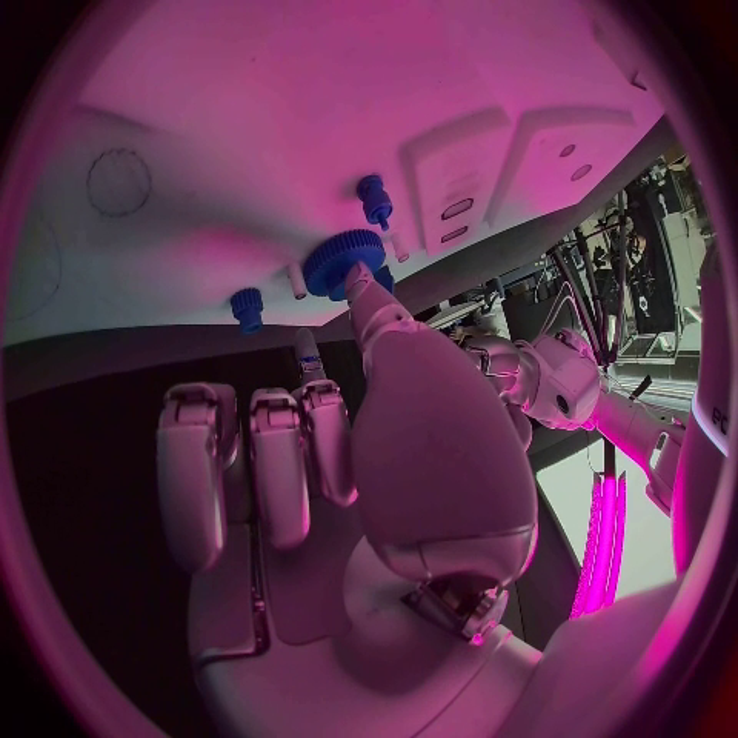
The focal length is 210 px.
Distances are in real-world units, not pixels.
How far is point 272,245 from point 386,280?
109 millimetres

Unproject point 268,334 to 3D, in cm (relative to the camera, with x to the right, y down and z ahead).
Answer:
(-11.6, -3.4, 23.7)

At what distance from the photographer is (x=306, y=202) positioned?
0.265 ft

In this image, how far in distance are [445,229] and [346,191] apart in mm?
88

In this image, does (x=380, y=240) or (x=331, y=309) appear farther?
(x=331, y=309)

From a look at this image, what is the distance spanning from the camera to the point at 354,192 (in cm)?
8.7

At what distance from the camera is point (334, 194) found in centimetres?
8.3

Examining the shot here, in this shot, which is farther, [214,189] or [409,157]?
[409,157]

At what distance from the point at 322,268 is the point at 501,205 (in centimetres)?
14.0

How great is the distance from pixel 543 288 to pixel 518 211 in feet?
4.82

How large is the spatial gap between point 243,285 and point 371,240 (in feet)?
0.27

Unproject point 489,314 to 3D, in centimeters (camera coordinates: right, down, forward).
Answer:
(101.3, -35.1, 145.9)

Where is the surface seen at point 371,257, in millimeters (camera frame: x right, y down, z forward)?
(5, -58, 127)

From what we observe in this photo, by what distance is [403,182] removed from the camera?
0.291 ft

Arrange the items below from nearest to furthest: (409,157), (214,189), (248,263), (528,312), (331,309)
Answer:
(214,189)
(409,157)
(248,263)
(331,309)
(528,312)

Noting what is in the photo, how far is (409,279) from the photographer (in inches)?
9.90

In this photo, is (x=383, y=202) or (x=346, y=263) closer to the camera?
(x=383, y=202)

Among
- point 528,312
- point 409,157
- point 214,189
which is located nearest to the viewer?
point 214,189

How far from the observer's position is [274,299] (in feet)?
0.50

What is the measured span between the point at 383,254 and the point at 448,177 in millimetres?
58

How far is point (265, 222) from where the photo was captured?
0.261 feet

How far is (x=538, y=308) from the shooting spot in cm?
110.0

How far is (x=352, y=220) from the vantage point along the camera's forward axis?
0.11 meters
